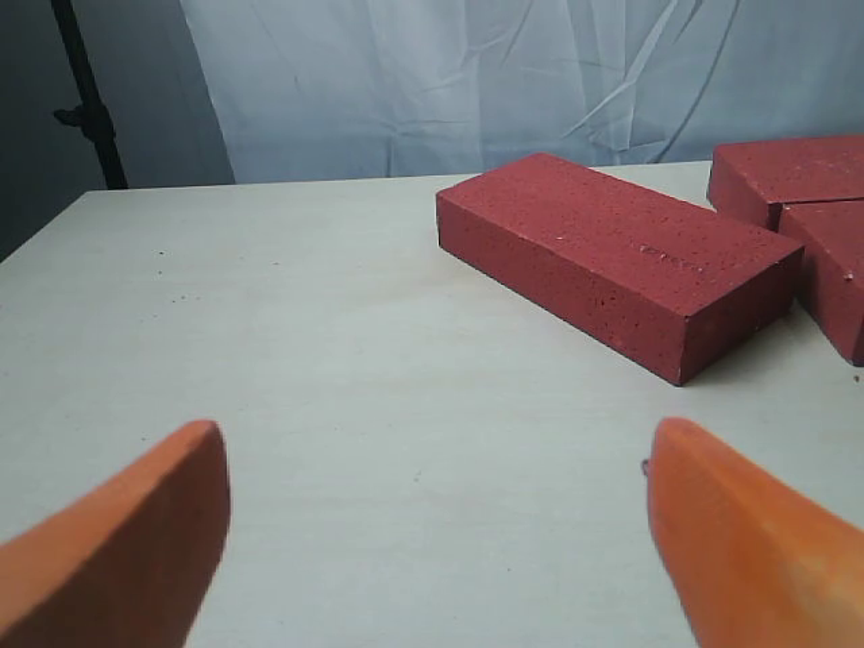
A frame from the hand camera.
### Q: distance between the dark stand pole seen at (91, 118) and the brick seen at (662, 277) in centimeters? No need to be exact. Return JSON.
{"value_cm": 68}

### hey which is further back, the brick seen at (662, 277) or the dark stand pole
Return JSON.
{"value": "dark stand pole"}

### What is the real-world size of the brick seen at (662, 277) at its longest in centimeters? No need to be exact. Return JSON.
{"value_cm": 25}

